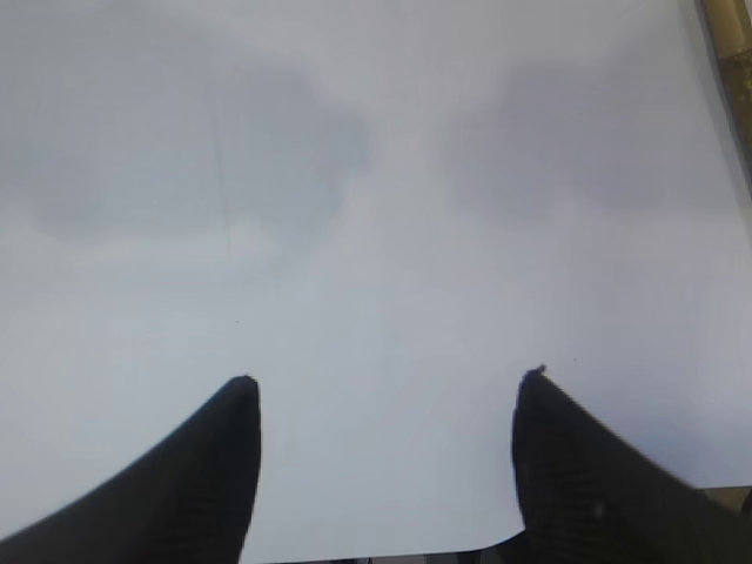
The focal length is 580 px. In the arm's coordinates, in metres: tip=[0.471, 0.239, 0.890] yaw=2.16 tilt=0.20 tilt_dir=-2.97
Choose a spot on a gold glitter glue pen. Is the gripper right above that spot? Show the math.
Gold glitter glue pen: pixel (734, 53)
Spot straight below the gripper: (359, 290)
Offset right in the image ≈ 0.142 m
Offset up in the image ≈ 0.092 m
Image right, in the arm's axes = (cos(yaw), sin(yaw)) = (cos(2.16), sin(2.16)) = (-0.556, 0.831)
Image up, in the arm's axes = (-sin(yaw), cos(yaw)) = (-0.831, -0.556)
Move = offset right × image right + offset up × image up = 0.142 × (-0.556, 0.831) + 0.092 × (-0.831, -0.556) = (-0.155, 0.067) m
Target = tip + move = (0.471, 0.239) + (-0.155, 0.067) = (0.316, 0.306) m
Distance to move = √((-0.155)² + 0.067²) = 0.169 m
Lined up (within 0.02 m)? 0.169 ≥ 0.02, so no
